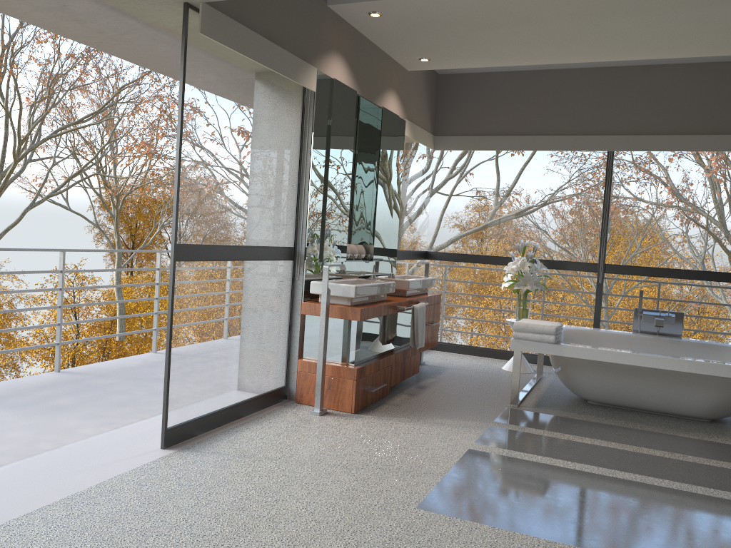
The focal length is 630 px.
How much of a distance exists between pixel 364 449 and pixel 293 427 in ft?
1.75

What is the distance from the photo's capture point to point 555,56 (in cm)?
524

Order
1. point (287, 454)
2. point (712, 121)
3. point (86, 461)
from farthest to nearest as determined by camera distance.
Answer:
point (712, 121), point (287, 454), point (86, 461)

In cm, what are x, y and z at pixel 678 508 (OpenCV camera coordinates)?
(148, 114, 299)

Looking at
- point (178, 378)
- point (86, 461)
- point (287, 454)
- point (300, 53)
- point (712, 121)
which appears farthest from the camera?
point (178, 378)

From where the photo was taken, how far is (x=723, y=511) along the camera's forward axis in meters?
2.98

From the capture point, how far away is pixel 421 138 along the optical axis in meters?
6.45

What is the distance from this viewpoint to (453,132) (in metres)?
6.79

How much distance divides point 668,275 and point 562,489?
3.60 metres

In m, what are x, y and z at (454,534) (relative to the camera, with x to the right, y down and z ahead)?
(0.36, 1.08, 2.57)

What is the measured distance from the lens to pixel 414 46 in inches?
206

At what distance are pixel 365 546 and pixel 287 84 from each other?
6.19 meters

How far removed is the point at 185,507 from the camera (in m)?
2.65

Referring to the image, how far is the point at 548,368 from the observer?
249 inches

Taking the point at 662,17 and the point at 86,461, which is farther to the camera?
the point at 662,17

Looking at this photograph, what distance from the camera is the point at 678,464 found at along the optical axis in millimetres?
3633

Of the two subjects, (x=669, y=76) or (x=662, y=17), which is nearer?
(x=662, y=17)

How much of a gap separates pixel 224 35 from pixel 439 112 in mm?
3812

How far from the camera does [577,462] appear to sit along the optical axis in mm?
3543

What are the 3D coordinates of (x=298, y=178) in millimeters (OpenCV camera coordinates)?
(-468, -617, 4389)

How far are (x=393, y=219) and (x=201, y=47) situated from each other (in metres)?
3.27

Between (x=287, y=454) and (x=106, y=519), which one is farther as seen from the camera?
(x=287, y=454)

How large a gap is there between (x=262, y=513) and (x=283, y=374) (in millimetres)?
3927
